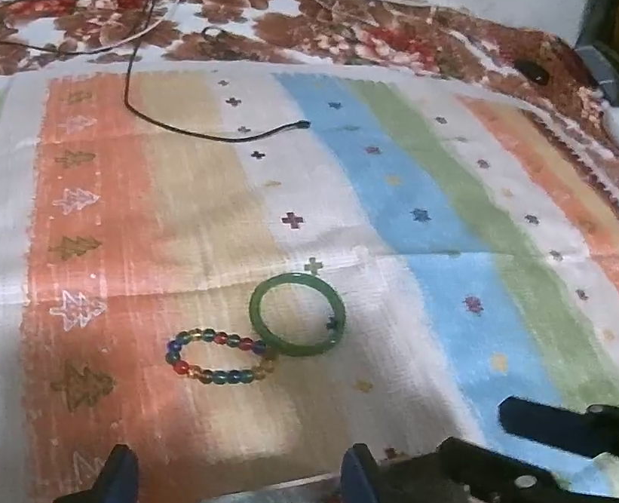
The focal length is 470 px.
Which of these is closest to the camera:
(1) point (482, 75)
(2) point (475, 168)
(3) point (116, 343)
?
(3) point (116, 343)

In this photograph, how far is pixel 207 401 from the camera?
0.920 ft

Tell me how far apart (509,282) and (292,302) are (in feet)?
0.77

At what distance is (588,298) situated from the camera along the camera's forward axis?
1.568 ft

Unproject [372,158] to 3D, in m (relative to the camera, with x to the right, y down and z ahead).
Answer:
(0.075, -0.111, 0.541)

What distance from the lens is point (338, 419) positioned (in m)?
0.30

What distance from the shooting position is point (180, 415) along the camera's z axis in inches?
10.54

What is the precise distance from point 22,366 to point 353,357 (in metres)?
0.24

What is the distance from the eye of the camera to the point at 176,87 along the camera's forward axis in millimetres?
571

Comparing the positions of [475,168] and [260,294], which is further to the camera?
[475,168]

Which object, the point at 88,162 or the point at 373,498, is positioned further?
the point at 88,162

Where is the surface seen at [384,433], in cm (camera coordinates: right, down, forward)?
(5.4, 12.1, 29.6)

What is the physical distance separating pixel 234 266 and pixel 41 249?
160 mm

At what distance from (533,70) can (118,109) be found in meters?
0.96

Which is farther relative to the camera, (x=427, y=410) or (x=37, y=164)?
(x=37, y=164)

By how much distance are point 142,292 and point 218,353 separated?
0.251 ft

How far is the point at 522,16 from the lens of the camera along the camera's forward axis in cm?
109.0

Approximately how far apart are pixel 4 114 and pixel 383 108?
51.2 cm

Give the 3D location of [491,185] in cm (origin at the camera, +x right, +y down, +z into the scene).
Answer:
(24.4, -9.6, 58.6)

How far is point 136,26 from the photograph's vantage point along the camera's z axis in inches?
27.18

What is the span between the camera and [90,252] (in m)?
0.35

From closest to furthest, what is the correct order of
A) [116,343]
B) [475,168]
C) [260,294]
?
[116,343]
[260,294]
[475,168]

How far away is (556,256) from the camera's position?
514 millimetres
